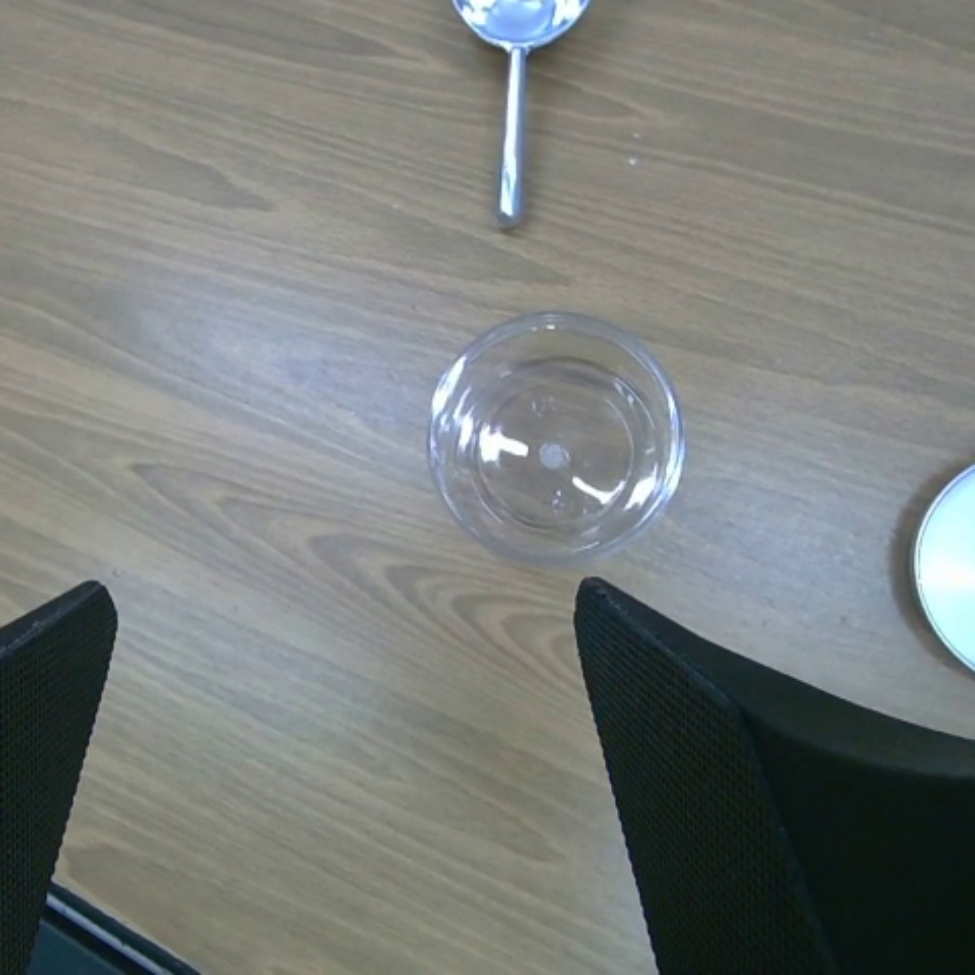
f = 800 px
forward fingertip travel left to the white round lid:
85 millimeters
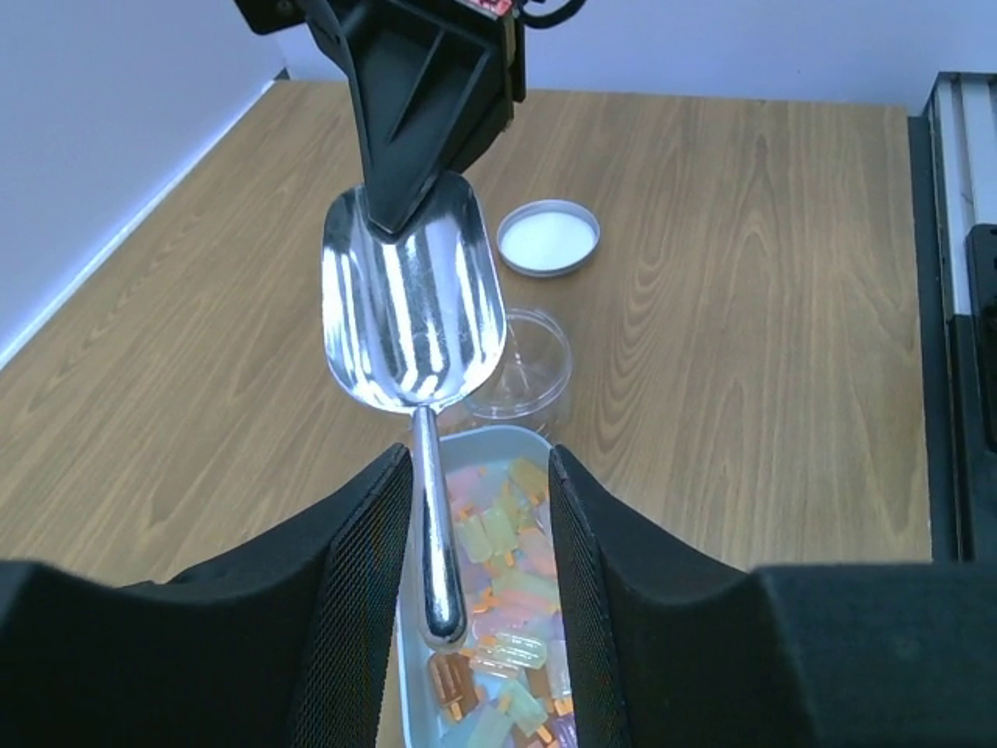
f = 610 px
forward fingertip travel left to the silver scoop:
74 millimeters
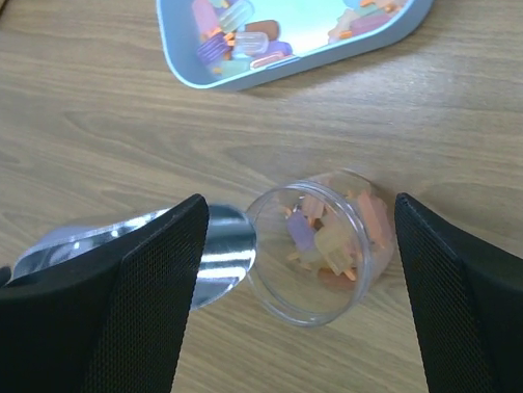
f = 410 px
forward fingertip travel left to the jar seen at column 325, row 225:
58 millimeters
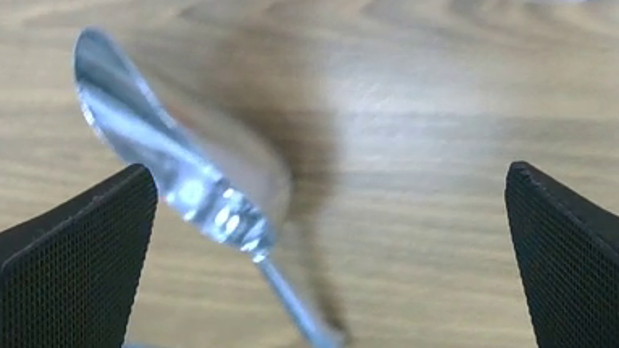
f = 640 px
forward fingertip travel left to the silver metal scoop:
55 millimeters
